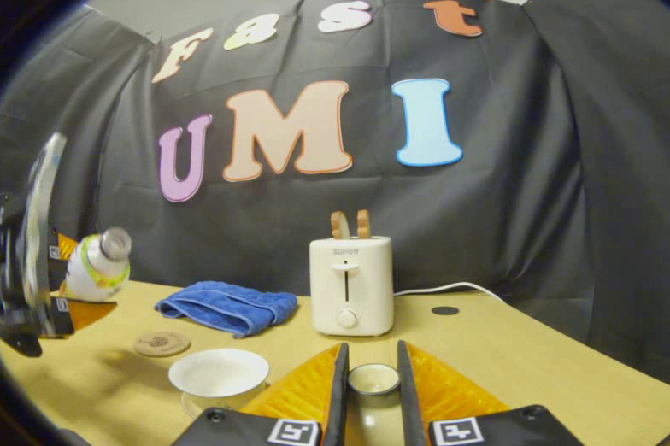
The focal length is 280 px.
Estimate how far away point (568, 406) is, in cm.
15.2
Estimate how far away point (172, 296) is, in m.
0.45
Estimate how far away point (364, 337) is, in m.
0.42
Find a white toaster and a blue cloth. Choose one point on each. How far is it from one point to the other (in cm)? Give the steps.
White toaster: at (350, 261), depth ≈ 40.6 cm
Blue cloth: at (225, 307), depth ≈ 42.9 cm
Difference across the image ≈ 25.7 cm
Depth difference = 42.9 - 40.6 = 2.3 cm
Distance = √(difference across the image² + depth difference²) = √(25.7² + 2.3²) = 25.8 cm
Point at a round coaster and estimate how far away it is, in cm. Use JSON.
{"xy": [160, 343], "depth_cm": 29.0}
